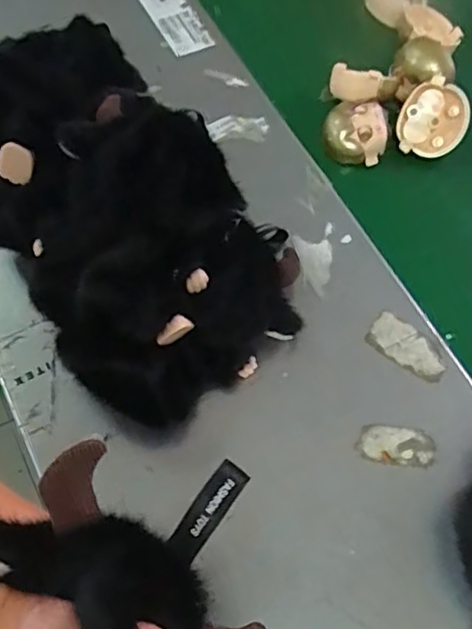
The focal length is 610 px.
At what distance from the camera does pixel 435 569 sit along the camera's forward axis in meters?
0.298

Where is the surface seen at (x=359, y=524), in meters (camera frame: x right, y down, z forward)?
(0.064, 0.108, 0.305)

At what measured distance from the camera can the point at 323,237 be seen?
39.1cm

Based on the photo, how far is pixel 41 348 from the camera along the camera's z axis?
1.136ft

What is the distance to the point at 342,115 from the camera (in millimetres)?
450

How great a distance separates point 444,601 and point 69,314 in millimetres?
234

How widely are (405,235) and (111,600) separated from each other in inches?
13.24

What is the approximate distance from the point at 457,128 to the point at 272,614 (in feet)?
1.153

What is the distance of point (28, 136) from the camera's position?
345 mm

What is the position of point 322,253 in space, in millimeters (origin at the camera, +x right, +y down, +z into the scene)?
(54, -37, 385)

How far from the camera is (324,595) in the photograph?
0.286 m

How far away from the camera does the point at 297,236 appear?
15.23 inches

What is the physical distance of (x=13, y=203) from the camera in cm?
34.6

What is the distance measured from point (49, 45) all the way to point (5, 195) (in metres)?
0.112

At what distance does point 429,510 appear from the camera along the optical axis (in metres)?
0.311

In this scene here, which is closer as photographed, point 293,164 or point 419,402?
point 419,402

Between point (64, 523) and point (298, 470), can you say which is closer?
point (64, 523)

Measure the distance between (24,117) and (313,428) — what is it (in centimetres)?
23.4

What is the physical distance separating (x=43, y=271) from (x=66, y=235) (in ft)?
0.074

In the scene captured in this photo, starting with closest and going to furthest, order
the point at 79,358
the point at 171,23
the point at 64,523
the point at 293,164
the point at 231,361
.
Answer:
the point at 64,523 → the point at 79,358 → the point at 231,361 → the point at 293,164 → the point at 171,23

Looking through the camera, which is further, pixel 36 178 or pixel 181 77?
pixel 181 77

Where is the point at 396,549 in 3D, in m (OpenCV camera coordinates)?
(0.081, 0.119, 0.300)

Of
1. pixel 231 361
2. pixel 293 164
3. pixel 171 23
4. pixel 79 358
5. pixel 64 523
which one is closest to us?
pixel 64 523
